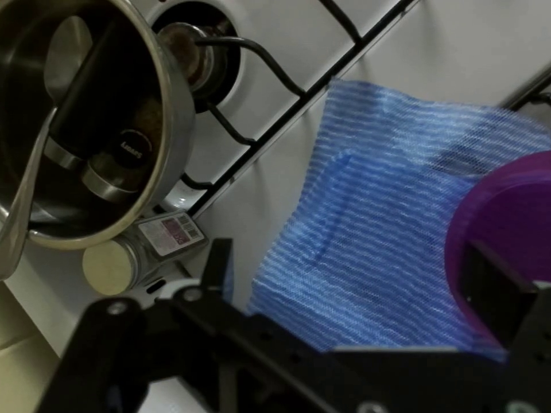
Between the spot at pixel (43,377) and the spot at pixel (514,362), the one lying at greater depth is the spot at pixel (43,377).
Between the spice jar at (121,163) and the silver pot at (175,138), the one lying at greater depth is the spice jar.
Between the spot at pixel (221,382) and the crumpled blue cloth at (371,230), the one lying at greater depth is the crumpled blue cloth at (371,230).
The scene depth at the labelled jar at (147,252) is 30 centimetres.
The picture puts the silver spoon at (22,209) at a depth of 28 centimetres.
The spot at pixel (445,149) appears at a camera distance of 30 centimetres.
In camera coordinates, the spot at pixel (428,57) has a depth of 31 centimetres.
